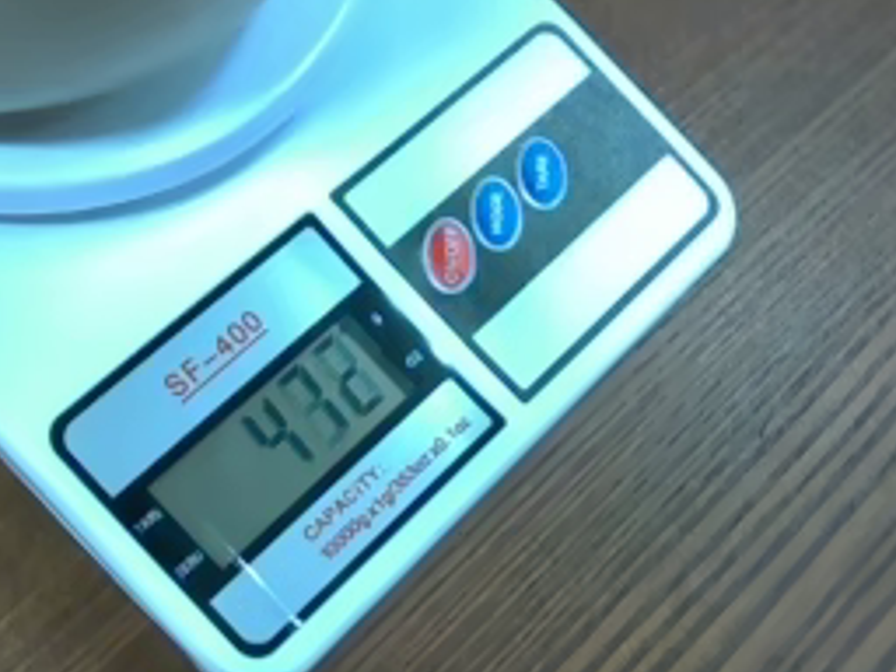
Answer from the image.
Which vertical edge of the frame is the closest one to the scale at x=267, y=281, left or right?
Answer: left
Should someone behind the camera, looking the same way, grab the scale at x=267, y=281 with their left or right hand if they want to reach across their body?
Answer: right
